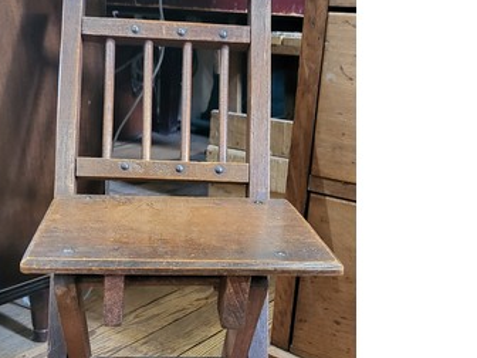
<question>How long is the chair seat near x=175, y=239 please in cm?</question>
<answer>24.6 centimeters</answer>
